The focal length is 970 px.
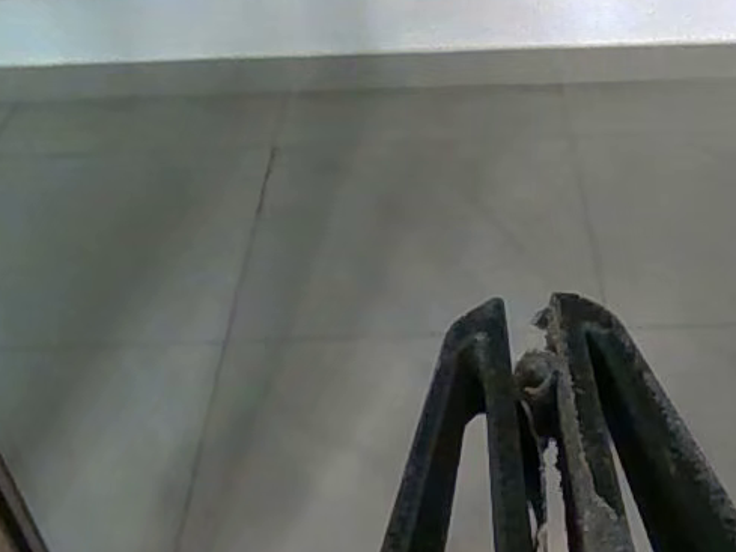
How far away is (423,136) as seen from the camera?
68.26 inches

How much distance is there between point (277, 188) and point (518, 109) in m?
0.472

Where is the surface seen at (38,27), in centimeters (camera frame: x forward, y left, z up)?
(199.2, 63.7, 47.9)

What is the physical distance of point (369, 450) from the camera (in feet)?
3.992

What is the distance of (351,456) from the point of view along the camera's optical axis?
121.0 cm

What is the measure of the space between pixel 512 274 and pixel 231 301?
421 mm

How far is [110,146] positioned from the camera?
1.784 m

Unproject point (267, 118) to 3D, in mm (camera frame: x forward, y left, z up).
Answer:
(1811, 179, 283)

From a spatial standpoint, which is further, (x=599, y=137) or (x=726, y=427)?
(x=599, y=137)

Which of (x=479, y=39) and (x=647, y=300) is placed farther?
(x=479, y=39)

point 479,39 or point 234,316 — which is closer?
point 234,316

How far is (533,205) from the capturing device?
61.90 inches

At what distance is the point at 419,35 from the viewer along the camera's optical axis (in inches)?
76.65

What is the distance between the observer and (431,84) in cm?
184.1

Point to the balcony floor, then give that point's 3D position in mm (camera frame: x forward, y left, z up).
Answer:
(393, 200), at (1609, -45, 120)

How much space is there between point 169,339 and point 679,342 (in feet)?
2.367

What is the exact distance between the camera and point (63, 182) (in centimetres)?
171.0

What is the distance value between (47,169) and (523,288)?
86.4 cm
